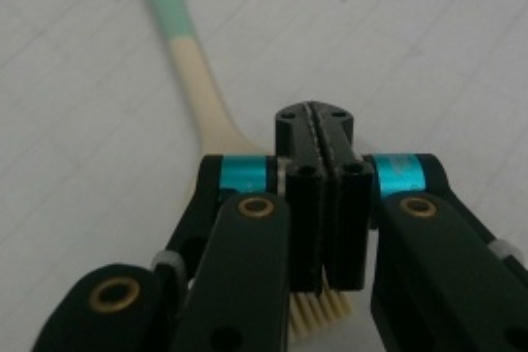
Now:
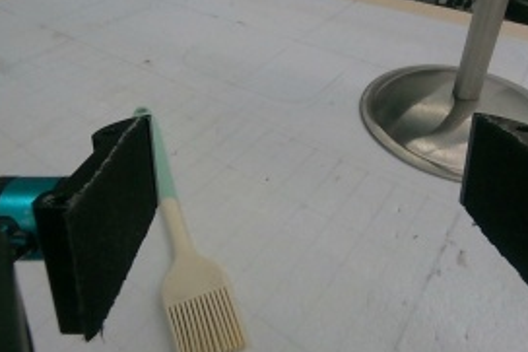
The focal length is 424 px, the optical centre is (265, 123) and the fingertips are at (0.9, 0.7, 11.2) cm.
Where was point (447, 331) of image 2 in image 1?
out of view
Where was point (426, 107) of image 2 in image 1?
out of view
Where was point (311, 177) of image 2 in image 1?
out of view
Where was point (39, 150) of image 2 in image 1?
out of view
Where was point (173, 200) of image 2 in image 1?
[189, 40]
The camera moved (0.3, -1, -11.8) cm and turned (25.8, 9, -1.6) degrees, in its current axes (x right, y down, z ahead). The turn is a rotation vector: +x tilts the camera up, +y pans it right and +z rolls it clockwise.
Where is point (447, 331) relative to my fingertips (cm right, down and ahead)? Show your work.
Same point in image 1: out of view, so can't triangulate
Depth by eye ≈ 18.9 cm
Right of the camera ≈ 8.2 cm
Down from the camera ≈ 9.4 cm
From the fingertips = (right, down, depth) - fingertips = (8.2, 9.4, 18.9) - (0.9, 0.7, 11.2) = (7.3, 8.7, 7.7) cm
Is that point where the fingertips would close? no
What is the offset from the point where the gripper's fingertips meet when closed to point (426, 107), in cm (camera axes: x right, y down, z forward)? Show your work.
Same point in image 1: out of view, so can't triangulate
Depth by eye ≈ 31.7 cm
Right of the camera = (x - centre x) * depth / focal length = (426 - 265) * 31.7 / 424 = 12.0 cm
Down from the camera = (y - centre y) * depth / focal length = (107 - 123) * 31.7 / 424 = -1.2 cm
From the fingertips = (right, down, depth) - fingertips = (12.0, -1.2, 31.7) - (0.9, 0.7, 11.2) = (11.1, -1.9, 20.5) cm
Is that point where the fingertips would close? no
